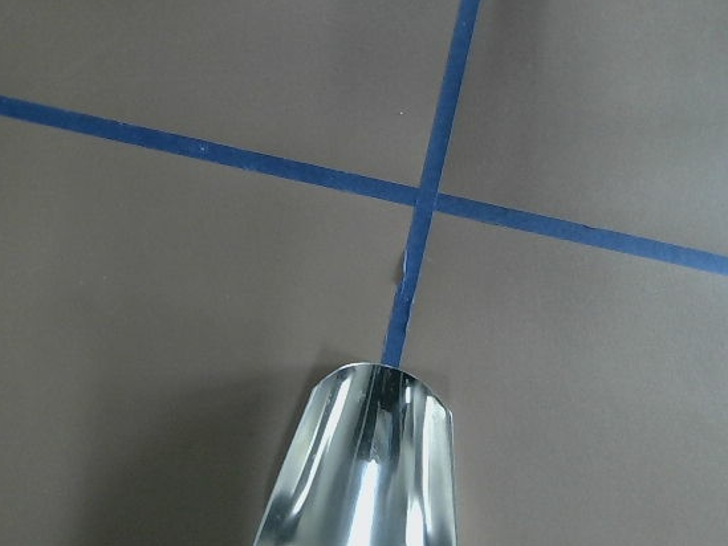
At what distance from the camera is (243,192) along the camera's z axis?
31.7 centimetres

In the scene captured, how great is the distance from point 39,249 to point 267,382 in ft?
0.440

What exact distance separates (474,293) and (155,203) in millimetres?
171

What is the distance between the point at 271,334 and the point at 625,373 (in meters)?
0.188

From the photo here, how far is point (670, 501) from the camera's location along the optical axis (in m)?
0.327

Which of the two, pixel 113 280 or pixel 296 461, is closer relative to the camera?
pixel 296 461

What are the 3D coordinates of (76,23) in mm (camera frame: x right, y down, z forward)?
(-147, -128, 312)

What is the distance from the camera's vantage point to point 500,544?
325mm

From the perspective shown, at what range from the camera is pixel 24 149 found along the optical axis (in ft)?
1.024

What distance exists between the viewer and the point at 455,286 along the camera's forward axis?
12.64 inches

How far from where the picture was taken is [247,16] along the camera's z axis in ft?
1.034

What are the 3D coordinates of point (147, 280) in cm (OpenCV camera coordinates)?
(-11.1, 0.4, 31.6)

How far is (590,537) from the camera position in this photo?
32.6cm

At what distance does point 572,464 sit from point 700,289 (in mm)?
116

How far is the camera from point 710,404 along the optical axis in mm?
327

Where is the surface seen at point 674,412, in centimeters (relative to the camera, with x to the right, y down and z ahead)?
(16.6, 7.5, 32.7)

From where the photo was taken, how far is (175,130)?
315mm

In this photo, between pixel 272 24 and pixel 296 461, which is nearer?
pixel 296 461

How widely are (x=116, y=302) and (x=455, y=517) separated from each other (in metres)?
0.204

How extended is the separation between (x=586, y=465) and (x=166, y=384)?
224mm
